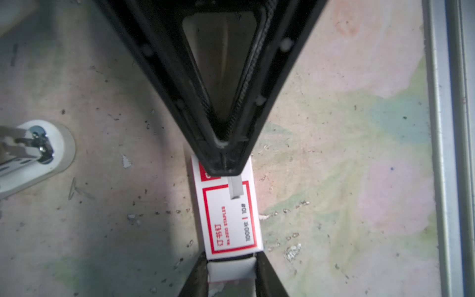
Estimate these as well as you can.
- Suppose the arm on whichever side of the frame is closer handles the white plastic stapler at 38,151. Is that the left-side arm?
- yes
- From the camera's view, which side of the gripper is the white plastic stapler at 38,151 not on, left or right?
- right
